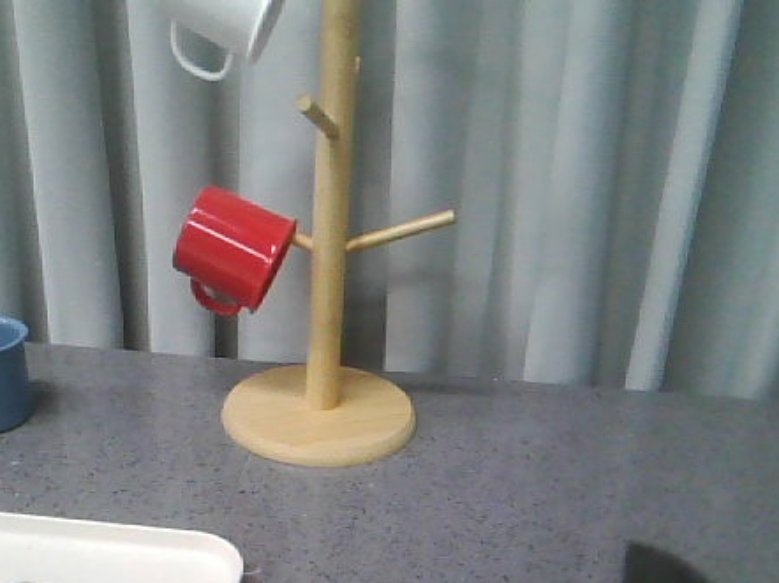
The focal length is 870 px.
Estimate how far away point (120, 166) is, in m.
0.749
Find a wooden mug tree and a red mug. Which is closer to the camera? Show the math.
Wooden mug tree: pixel (321, 413), depth ~ 65.7 cm
Red mug: pixel (231, 247), depth ~ 59.7 cm
Compare the depths: 59.7 < 65.7
Closer: red mug
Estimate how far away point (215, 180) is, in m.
0.756
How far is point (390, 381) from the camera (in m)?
0.741
